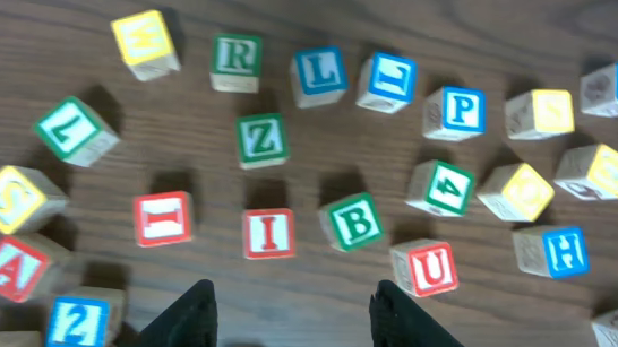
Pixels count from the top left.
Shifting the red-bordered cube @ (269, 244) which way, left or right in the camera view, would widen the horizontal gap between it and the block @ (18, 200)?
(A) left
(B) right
B
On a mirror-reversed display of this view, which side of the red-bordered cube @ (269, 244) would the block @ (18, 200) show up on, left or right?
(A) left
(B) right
B
